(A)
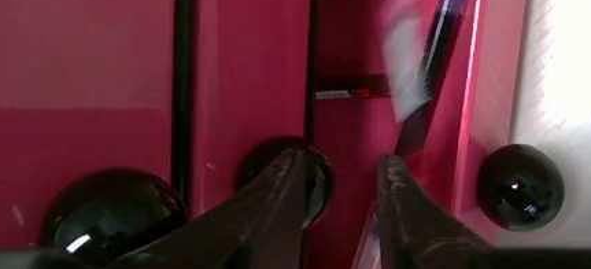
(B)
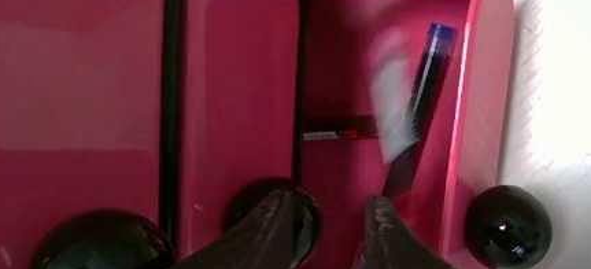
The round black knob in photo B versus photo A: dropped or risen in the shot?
Dropped
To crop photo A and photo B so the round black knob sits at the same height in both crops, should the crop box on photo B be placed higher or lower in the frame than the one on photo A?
Lower
